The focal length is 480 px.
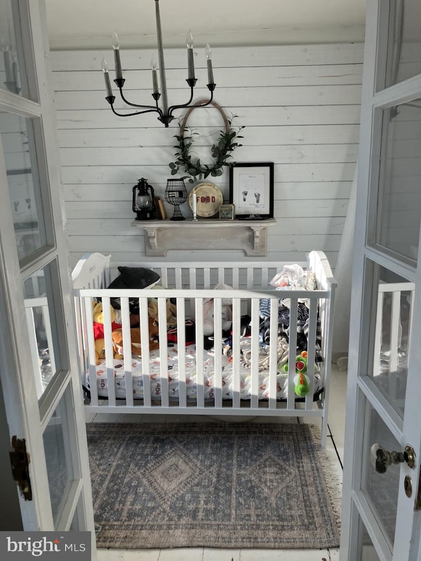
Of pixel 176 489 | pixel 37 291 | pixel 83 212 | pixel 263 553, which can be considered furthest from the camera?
pixel 83 212

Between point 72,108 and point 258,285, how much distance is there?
174 centimetres

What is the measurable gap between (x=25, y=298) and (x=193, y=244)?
2.47m

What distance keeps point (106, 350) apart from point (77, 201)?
4.09 ft

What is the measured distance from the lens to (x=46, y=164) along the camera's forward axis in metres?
1.09

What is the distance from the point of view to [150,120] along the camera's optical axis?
10.2 feet

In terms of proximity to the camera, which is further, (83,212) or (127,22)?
(83,212)

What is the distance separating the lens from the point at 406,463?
881mm

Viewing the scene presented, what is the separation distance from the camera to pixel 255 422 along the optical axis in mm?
2801

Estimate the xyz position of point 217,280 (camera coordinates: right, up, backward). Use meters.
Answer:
(0.05, 0.00, -3.52)

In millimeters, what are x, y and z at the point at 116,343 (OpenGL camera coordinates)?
(-531, -355, -2703)

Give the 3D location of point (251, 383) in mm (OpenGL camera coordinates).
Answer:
(217, -546, -2539)

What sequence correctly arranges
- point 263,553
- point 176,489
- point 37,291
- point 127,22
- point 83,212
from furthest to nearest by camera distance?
point 83,212 → point 127,22 → point 176,489 → point 263,553 → point 37,291

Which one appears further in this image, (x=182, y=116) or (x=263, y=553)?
(x=182, y=116)

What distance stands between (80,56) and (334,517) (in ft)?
9.44

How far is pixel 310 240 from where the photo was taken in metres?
3.38

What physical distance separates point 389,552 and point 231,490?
4.11 ft

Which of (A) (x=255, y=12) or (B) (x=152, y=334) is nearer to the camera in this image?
(A) (x=255, y=12)

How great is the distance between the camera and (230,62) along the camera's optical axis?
116 inches

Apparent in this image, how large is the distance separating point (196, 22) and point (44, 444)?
8.16 feet

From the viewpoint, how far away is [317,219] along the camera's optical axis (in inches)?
130

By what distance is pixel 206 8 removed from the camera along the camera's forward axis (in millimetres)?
2508

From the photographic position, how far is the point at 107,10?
2.49m
